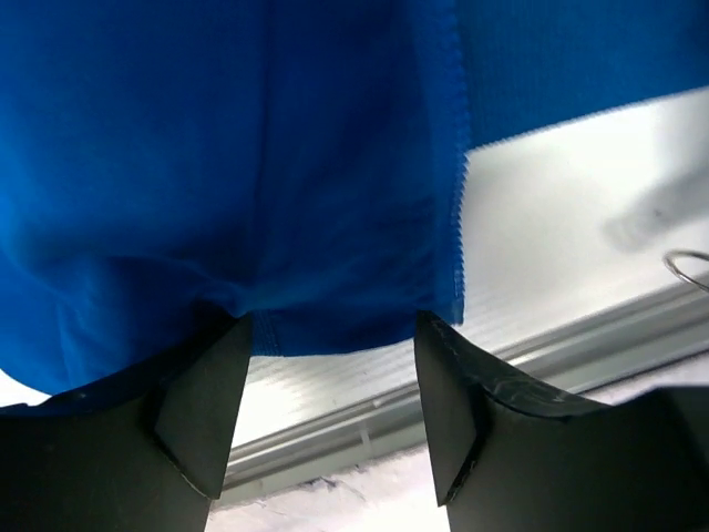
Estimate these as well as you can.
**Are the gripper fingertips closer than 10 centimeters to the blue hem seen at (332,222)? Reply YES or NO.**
YES

